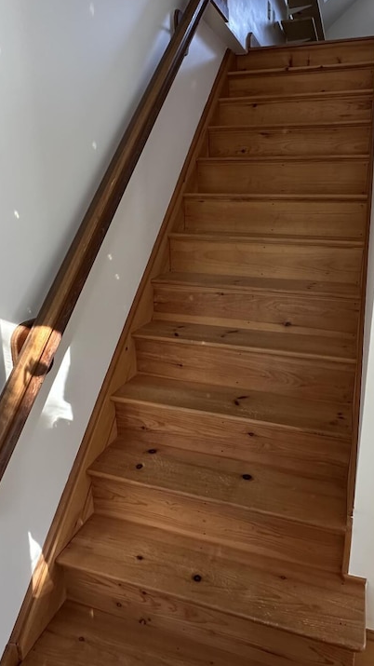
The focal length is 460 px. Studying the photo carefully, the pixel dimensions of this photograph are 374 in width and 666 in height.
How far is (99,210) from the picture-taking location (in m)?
1.33

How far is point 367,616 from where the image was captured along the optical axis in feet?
4.09

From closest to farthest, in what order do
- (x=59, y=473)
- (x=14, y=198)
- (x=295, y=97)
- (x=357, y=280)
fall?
(x=14, y=198) → (x=59, y=473) → (x=357, y=280) → (x=295, y=97)

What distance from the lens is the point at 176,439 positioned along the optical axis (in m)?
1.63

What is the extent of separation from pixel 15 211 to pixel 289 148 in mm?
1508

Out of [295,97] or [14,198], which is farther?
[295,97]

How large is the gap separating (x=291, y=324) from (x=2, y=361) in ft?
3.33

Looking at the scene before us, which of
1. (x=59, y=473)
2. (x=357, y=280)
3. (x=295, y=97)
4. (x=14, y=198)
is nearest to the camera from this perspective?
(x=14, y=198)

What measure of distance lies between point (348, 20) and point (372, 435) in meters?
6.83

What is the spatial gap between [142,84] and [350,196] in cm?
94

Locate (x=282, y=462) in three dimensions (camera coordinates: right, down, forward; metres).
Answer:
(0.31, 0.42, 1.50)

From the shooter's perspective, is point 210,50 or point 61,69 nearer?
point 61,69

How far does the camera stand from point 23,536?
1298 millimetres

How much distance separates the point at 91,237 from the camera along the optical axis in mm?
1298

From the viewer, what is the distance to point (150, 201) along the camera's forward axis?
74.5 inches

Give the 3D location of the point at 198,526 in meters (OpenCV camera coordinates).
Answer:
(0.04, 0.57, 1.40)

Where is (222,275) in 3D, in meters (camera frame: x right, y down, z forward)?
(0.16, -0.25, 1.97)

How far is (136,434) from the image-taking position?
169 centimetres

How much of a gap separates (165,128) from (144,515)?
154cm

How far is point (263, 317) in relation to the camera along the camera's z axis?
5.81ft

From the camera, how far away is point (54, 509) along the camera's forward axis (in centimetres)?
143

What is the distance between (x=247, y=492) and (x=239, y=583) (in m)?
0.24

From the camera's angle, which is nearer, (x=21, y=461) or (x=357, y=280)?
(x=21, y=461)
